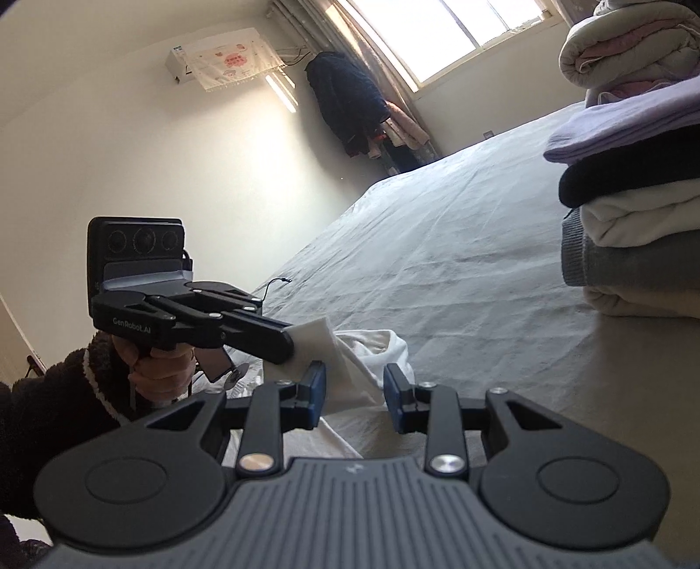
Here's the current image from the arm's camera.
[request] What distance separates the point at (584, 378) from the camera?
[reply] About 20 cm.
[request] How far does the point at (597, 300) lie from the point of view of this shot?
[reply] About 24 cm.
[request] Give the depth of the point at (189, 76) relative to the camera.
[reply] About 185 cm.
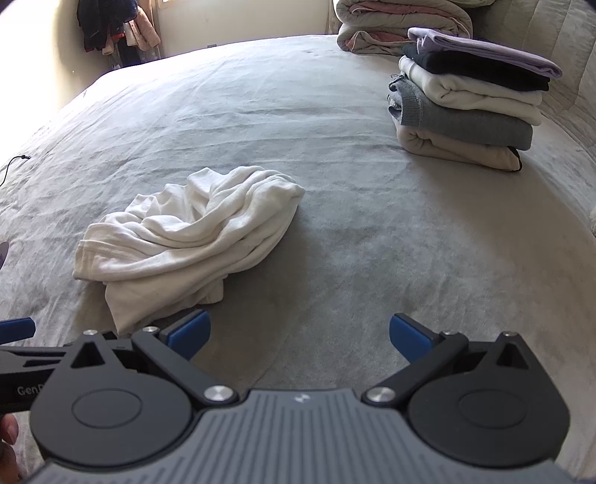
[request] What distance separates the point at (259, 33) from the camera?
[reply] About 186 cm.
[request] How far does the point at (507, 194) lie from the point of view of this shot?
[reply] About 28 cm.
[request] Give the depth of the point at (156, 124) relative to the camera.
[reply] About 48 cm.
